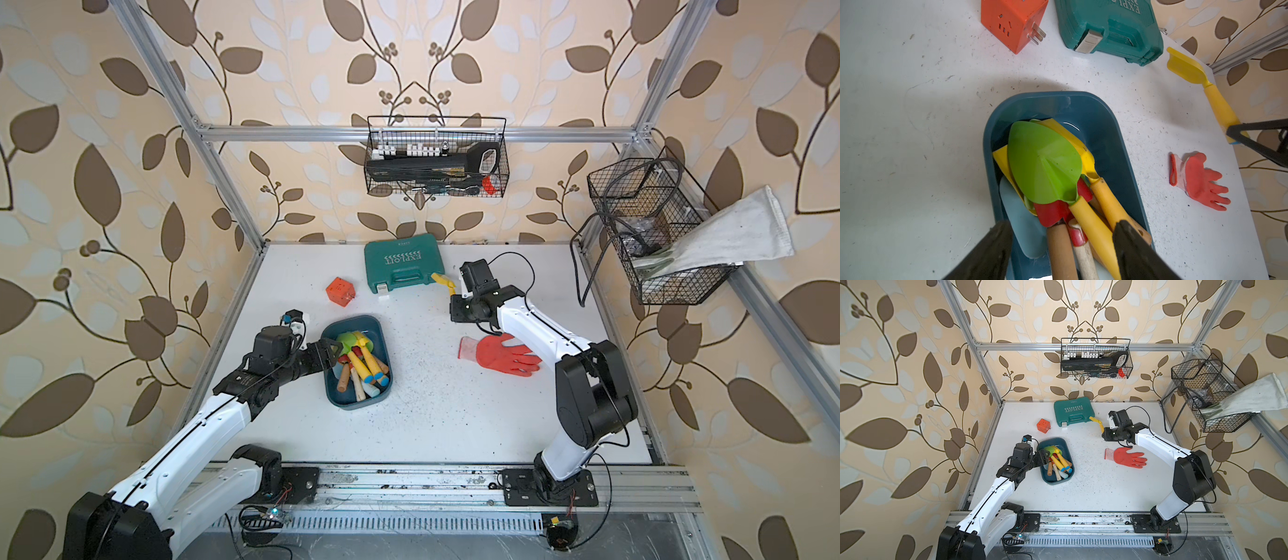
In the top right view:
Query: the green-bladed shovel @ (1044, 165) or the dark teal storage box @ (1082, 104) closer to fingers
Tell me briefly.
Result: Closest is the green-bladed shovel.
